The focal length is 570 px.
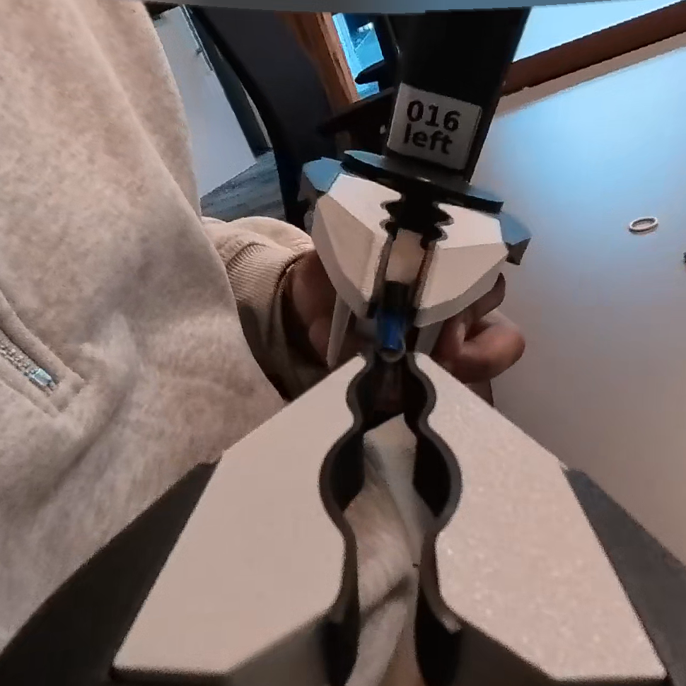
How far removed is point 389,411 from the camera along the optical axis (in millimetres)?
284

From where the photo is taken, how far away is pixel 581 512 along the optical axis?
3.15 inches

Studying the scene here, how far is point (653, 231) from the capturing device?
337 mm

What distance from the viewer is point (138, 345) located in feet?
0.764

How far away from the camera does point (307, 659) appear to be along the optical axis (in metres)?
0.066

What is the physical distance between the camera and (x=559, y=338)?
0.935 ft

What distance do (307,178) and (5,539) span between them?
0.466 feet

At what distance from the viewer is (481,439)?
0.319 feet

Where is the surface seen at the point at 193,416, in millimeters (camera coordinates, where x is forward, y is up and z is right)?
(228, -31, -57)

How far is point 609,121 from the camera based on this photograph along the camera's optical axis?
527 millimetres

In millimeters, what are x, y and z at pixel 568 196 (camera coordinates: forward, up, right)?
(424, 105, 170)
